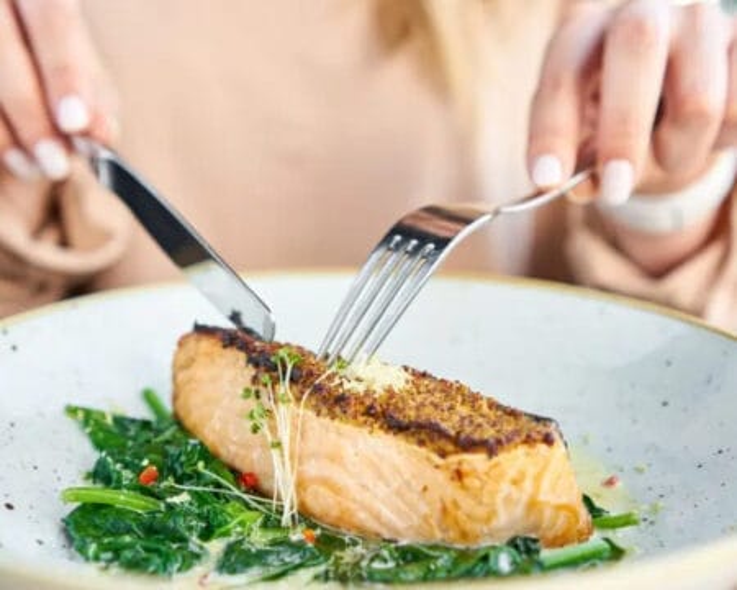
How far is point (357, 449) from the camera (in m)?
0.395
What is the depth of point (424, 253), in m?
0.444
